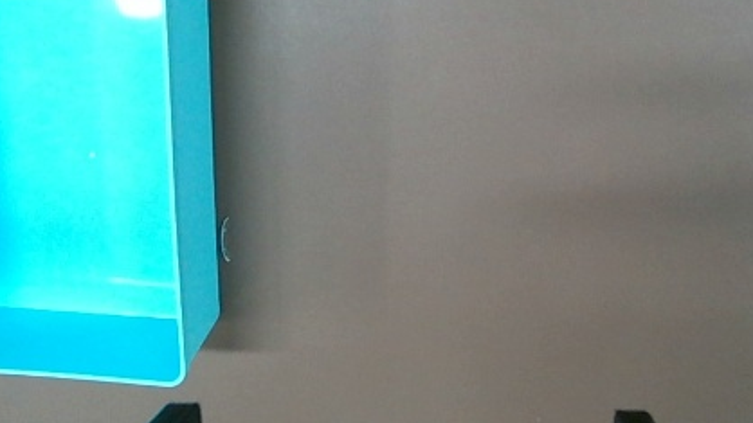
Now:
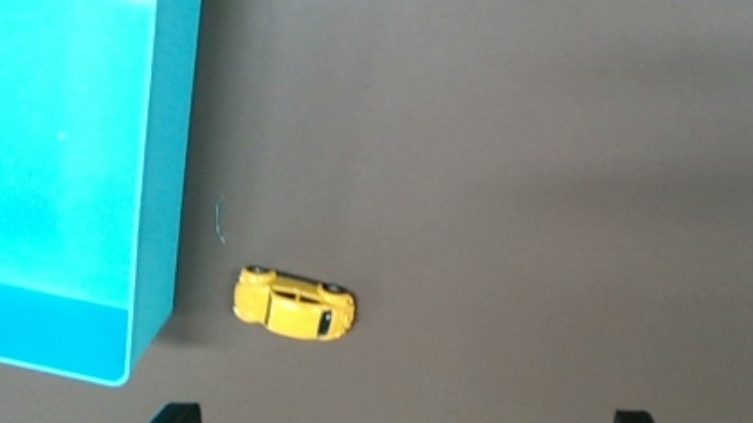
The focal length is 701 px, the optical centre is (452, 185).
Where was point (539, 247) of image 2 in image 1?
[536, 266]
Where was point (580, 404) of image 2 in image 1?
[579, 421]
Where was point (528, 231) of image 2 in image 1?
[525, 250]
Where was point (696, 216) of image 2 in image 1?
[688, 235]
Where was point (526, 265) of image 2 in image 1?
[524, 284]
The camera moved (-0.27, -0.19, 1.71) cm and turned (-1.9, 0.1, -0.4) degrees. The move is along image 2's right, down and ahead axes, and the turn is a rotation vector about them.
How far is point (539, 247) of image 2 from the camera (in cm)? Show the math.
Same point in image 1: (536, 266)
Lens distortion: small
With the camera's turn undone = (536, 266) rotated by (1.9, -0.1, 0.4) degrees = (534, 243)
Parallax in x = 534 - 539 = -5 px, too small to triangulate
Depth ≈ 60.5 cm
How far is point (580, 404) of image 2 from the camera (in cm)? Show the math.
Same point in image 1: (579, 421)
Lens distortion: small
With the camera's turn undone = (579, 421) rotated by (1.9, -0.1, 0.4) degrees = (575, 396)
Parallax in y = 396 - 404 = -8 px, too small to triangulate
Depth ≈ 64.2 cm
